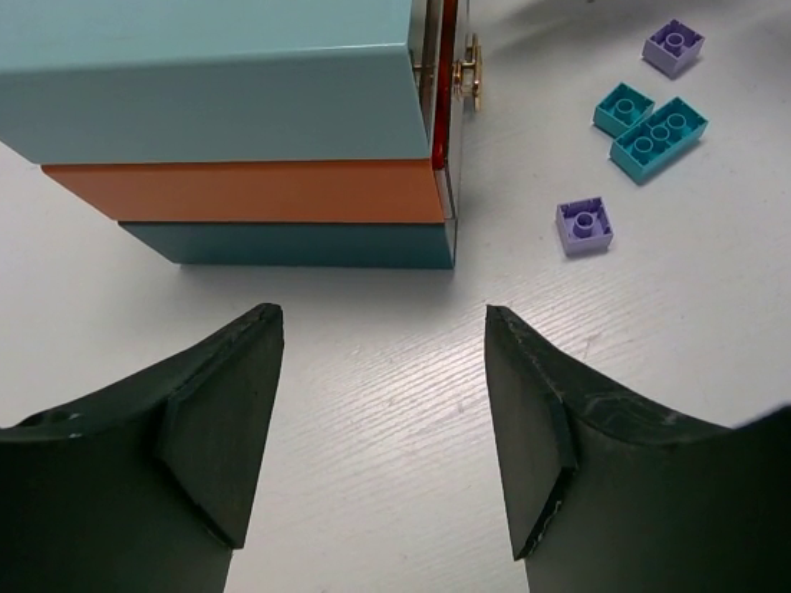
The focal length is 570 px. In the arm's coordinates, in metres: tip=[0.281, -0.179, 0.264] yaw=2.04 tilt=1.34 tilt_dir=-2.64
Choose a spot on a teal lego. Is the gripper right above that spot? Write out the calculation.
Teal lego: at (659, 139)
Spot straight below the gripper: (447, 444)
Gap right in the picture: about 0.167 m
Gap up in the picture: about 0.207 m
Picture right, in the arm's axes = (cos(yaw), sin(yaw)) = (cos(2.04), sin(2.04)) = (-0.452, 0.892)
Picture up, in the arm's axes = (-sin(yaw), cos(yaw)) = (-0.892, -0.452)
Move = gap right * picture right + gap up * picture up = 0.167 * (-0.452, 0.892) + 0.207 * (-0.892, -0.452) = (-0.260, 0.055) m
Target = tip + move = (0.281, -0.179) + (-0.260, 0.055) = (0.021, -0.124) m
Length of the move = sqrt((-0.260)^2 + 0.055^2) = 0.266 m
Lined up (within 0.02 m)? 0.266 >= 0.02, so no
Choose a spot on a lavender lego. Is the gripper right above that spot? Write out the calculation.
Lavender lego: at (582, 223)
Spot straight below the gripper: (447, 444)
Gap right in the picture: about 0.105 m
Gap up in the picture: about 0.149 m
Picture right, in the arm's axes = (cos(yaw), sin(yaw)) = (cos(2.04), sin(2.04)) = (-0.452, 0.892)
Picture up, in the arm's axes = (-sin(yaw), cos(yaw)) = (-0.892, -0.452)
Move = gap right * picture right + gap up * picture up = 0.105 * (-0.452, 0.892) + 0.149 * (-0.892, -0.452) = (-0.180, 0.026) m
Target = tip + move = (0.281, -0.179) + (-0.180, 0.026) = (0.101, -0.153) m
Length of the move = sqrt((-0.180)^2 + 0.026^2) = 0.182 m
Lined up (within 0.02 m)? 0.182 >= 0.02, so no
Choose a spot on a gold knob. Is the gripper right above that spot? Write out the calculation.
Gold knob: at (467, 69)
Spot straight below the gripper: (447, 444)
Gap right in the picture: about 0.028 m
Gap up in the picture: about 0.202 m
Picture right, in the arm's axes = (cos(yaw), sin(yaw)) = (cos(2.04), sin(2.04)) = (-0.452, 0.892)
Picture up, in the arm's axes = (-sin(yaw), cos(yaw)) = (-0.892, -0.452)
Move = gap right * picture right + gap up * picture up = 0.028 * (-0.452, 0.892) + 0.202 * (-0.892, -0.452) = (-0.193, -0.066) m
Target = tip + move = (0.281, -0.179) + (-0.193, -0.066) = (0.088, -0.245) m
Length of the move = sqrt((-0.193)^2 + (-0.066)^2) = 0.204 m
Lined up (within 0.02 m)? 0.204 >= 0.02, so no
